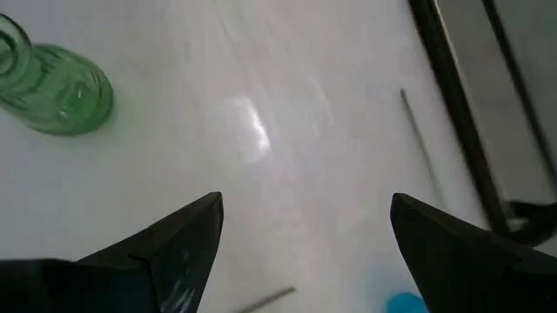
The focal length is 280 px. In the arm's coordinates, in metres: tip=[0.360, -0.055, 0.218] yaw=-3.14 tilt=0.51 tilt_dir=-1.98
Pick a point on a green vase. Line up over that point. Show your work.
Green vase: at (51, 87)
Spot straight below the gripper: (250, 195)
Offset right in the picture ≈ -0.154 m
Offset up in the picture ≈ 0.078 m
Picture right, in the arm's axes = (cos(yaw), sin(yaw)) = (cos(-3.14), sin(-3.14)) = (-1.000, -0.002)
Picture up, in the arm's axes = (-sin(yaw), cos(yaw)) = (0.002, -1.000)
Move = offset right × picture right + offset up × picture up = -0.154 × (-1.000, -0.002) + 0.078 × (0.002, -1.000) = (0.154, -0.078) m
Target = tip + move = (0.360, -0.055) + (0.154, -0.078) = (0.514, -0.133) m
Length of the move = √(0.154² + (-0.078)²) = 0.173 m
Lined up to begin with (within 0.02 m)? 0.173 ≥ 0.02, so no
